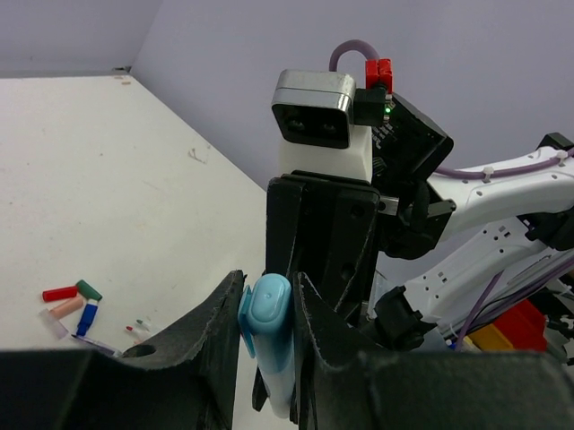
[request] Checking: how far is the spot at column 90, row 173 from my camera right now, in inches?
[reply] I'd say 20.6in.
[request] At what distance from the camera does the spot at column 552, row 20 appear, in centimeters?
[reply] It's 61.1cm away.
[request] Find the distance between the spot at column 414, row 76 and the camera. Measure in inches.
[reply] Looks like 27.7in.
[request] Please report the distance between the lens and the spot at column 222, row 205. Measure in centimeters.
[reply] Looks like 68.3cm.
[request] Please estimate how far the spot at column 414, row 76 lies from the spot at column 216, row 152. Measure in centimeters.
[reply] About 45.9cm.
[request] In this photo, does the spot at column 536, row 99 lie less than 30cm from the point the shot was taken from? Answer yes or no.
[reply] no
